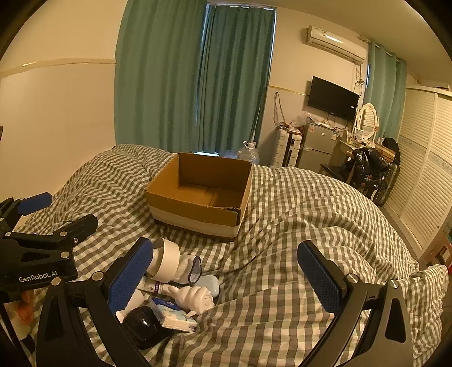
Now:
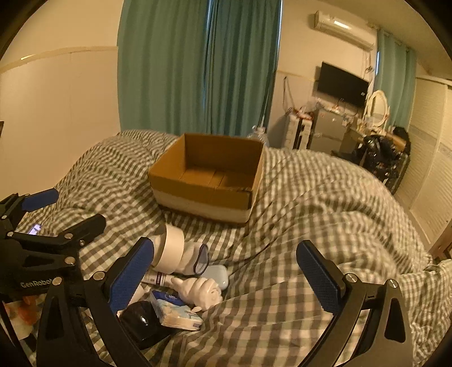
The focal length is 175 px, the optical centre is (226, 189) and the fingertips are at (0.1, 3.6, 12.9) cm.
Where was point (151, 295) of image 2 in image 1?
[151, 301]
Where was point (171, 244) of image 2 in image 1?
[167, 257]
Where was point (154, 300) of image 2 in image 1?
[154, 305]
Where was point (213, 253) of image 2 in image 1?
[205, 265]
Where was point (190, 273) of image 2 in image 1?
[185, 282]
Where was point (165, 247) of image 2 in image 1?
[162, 259]
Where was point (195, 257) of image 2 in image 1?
[189, 268]
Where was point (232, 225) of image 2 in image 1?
[222, 239]
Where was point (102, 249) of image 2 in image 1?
[103, 259]
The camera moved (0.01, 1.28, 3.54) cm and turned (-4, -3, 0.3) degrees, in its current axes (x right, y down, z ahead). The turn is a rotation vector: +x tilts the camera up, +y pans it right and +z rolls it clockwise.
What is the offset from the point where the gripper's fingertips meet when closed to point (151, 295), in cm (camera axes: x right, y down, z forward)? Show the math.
In image 1: (151, 301)
Lens distortion: too large to triangulate
Depth by eye ≈ 19.6 cm
Right of the camera ≈ -10.4 cm
Down from the camera ≈ 14.9 cm
From the fingertips = (right, down, depth) - fingertips = (-10.4, 14.9, 19.6) - (0.1, 3.6, 12.9) = (-10.5, 11.3, 6.7) cm
Between the fingers? no
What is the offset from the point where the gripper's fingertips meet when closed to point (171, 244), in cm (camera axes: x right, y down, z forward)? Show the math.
In image 1: (167, 257)
Lens distortion: small
Corrected for the turn = (167, 257) rotated by (4, 3, -0.3) degrees = (179, 243)
Parallax in x = 179 - 171 = 8 px, too small to triangulate
Depth by eye ≈ 22.9 cm
Right of the camera ≈ -7.8 cm
Down from the camera ≈ 7.8 cm
From the fingertips = (right, down, depth) - fingertips = (-7.8, 7.8, 22.9) - (0.1, 3.6, 12.9) = (-7.9, 4.2, 10.0) cm
Between the fingers? no
